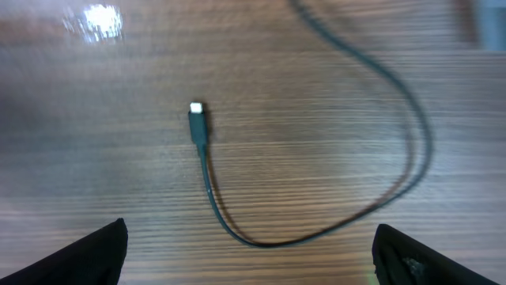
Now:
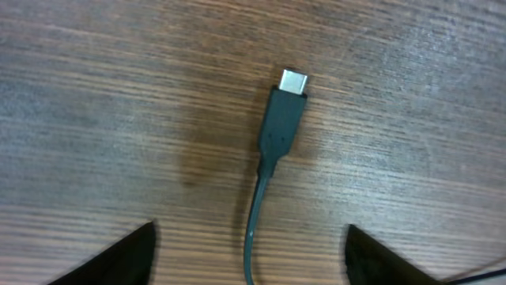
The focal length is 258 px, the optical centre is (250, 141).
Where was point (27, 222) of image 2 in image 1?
[97, 204]
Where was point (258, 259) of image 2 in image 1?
[227, 211]
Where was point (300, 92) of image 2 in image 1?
[200, 112]
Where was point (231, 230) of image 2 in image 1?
[202, 193]
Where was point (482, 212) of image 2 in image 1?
[353, 157]
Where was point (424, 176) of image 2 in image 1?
[298, 140]
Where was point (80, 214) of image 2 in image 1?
[121, 195]
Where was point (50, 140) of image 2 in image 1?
[99, 157]
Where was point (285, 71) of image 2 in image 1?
[192, 104]
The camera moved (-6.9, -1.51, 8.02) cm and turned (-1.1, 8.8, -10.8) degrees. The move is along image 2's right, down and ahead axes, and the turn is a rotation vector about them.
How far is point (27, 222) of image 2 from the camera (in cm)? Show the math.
In image 1: (97, 204)
Lens distortion: small
With the camera's turn undone = (97, 204) rotated by (1.1, -8.8, 10.8) degrees = (28, 169)
Disparity in y = 169 − 222 = -53 px
Pixels from centre = 169 − 141 = 28 px
Depth = (focal length × move down − pixels from centre × move ahead) / disparity = (258 × (-1.51) − 28 × 8.02) / (-53) = (-389.58 − 224.56) / (-53) = -614.14 / (-53) = 11.6 cm
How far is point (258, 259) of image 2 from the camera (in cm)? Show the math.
In image 1: (227, 211)
Lens distortion: small
With the camera's turn undone = (227, 211) rotated by (1.1, -8.8, 10.8) degrees = (174, 198)
Disparity in x = 174 − 258 = -84 px
Pixels from centre = 174 − 250 = -76 px
Depth = (focal length × move right − pixels from centre × move ahead) / disparity = (258 × (-6.9) − (-76) × 8.02) / (-84) = (-1780.2 − (-609.52)) / (-84) = -1170.68 / (-84) = 13.9 cm
